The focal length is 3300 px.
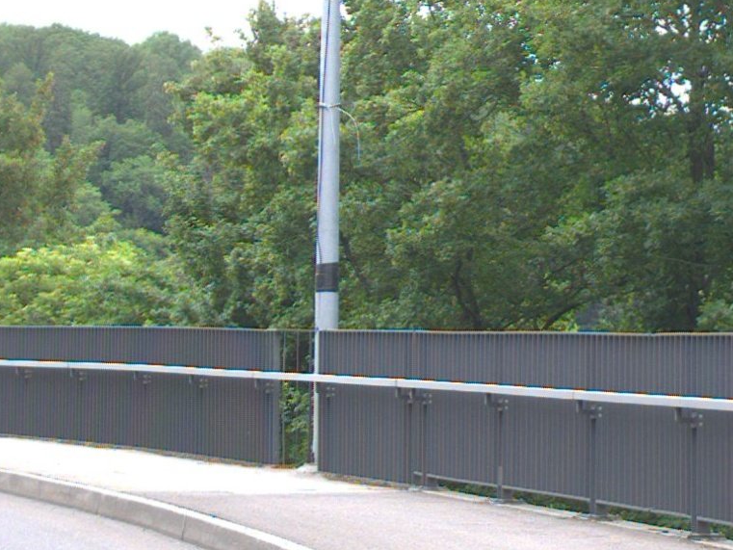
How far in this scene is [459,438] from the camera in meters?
26.9

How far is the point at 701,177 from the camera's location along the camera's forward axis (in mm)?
30614

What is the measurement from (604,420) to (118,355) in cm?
1402

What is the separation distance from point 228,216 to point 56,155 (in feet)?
32.2

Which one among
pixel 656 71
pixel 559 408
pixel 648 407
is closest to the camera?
pixel 648 407

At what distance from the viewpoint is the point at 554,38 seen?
3174 cm

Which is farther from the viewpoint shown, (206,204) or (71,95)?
(71,95)

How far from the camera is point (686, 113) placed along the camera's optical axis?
32051 millimetres

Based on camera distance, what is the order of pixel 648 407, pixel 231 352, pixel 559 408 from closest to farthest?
pixel 648 407
pixel 559 408
pixel 231 352

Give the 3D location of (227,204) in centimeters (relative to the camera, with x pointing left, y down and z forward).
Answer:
(166, -84, 3978)

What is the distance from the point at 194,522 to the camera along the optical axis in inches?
956

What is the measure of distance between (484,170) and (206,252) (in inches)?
305

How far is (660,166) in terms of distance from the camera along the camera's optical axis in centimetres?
3216

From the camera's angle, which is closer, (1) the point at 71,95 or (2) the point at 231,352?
(2) the point at 231,352

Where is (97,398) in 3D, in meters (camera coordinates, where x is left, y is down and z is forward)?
(3.03, 1.38, 37.31)

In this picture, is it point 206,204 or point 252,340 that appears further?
point 206,204

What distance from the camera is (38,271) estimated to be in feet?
150

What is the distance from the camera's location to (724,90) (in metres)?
30.7

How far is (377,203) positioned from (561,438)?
12532 mm

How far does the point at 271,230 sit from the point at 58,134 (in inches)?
408

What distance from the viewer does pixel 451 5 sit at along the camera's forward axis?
3249cm

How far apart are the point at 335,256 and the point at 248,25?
5.59 meters

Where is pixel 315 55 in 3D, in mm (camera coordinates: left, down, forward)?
(550, -2353, 35721)
